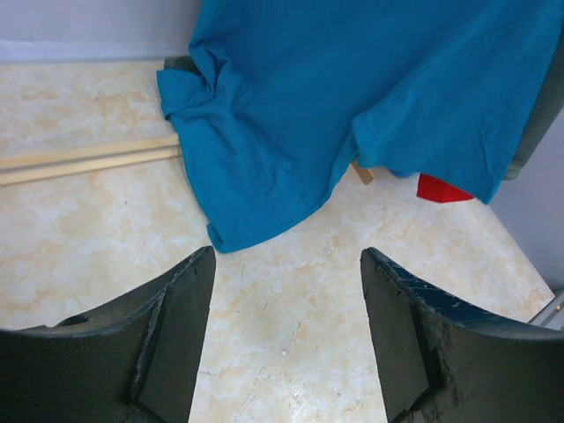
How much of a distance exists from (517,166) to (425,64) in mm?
138

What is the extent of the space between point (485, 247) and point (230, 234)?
52.8 centimetres

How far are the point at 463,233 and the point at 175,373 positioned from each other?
0.71 m

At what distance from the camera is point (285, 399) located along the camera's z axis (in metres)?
0.42

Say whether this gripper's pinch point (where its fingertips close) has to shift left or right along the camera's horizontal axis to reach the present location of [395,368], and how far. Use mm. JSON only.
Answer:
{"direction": "right", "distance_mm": 32}

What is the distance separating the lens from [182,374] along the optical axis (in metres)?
0.10

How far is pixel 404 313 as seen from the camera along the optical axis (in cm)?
9.4

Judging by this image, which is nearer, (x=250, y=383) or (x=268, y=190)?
(x=250, y=383)

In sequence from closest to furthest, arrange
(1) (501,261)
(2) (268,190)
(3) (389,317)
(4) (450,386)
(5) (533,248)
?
(4) (450,386) → (3) (389,317) → (2) (268,190) → (1) (501,261) → (5) (533,248)

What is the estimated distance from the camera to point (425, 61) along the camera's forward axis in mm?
337

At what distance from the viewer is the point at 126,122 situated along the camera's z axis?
528 mm

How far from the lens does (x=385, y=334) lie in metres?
0.11

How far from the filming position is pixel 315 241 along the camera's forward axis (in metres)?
0.55

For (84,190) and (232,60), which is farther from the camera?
(232,60)

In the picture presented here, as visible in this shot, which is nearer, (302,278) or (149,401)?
(149,401)

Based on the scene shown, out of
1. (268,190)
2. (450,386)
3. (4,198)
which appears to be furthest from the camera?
(268,190)

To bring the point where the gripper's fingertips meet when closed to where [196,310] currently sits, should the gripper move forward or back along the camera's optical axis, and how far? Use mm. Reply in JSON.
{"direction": "back", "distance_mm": 29}

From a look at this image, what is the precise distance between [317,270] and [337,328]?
0.288 feet

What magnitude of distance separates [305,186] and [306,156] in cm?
5.0

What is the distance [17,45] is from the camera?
518 millimetres

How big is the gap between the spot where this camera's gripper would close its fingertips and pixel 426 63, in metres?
0.28

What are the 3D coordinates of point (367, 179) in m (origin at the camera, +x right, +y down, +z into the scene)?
(0.153, -0.062, 0.656)

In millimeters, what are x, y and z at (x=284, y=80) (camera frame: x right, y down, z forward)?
(-3, -189, 495)

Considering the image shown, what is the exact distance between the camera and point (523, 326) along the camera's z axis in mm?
72

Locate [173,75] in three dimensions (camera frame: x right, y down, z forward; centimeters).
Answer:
(-18.0, -21.8, 54.5)

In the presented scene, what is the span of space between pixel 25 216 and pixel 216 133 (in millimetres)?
270

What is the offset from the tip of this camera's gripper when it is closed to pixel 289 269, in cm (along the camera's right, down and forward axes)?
(0.3, 6.5, 36.1)
